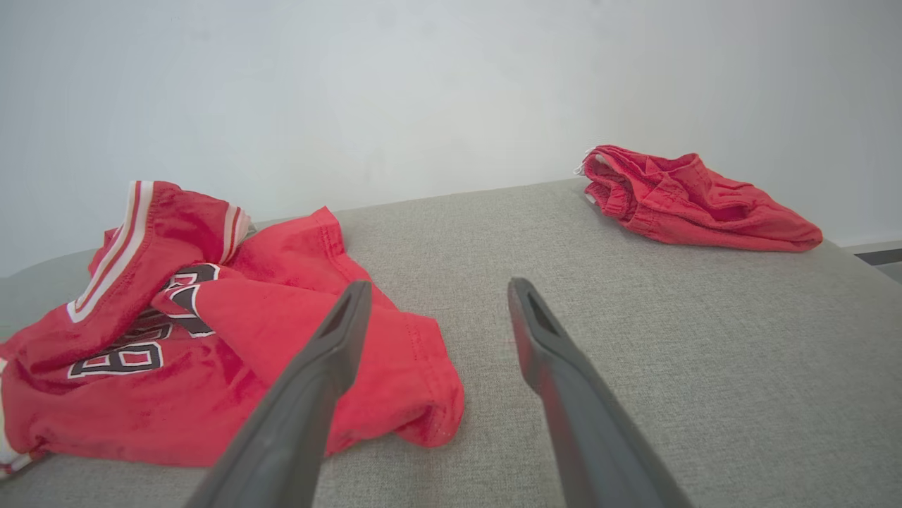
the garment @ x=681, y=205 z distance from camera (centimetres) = 27.6
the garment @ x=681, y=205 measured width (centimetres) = 6.0
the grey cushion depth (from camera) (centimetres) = 20.6
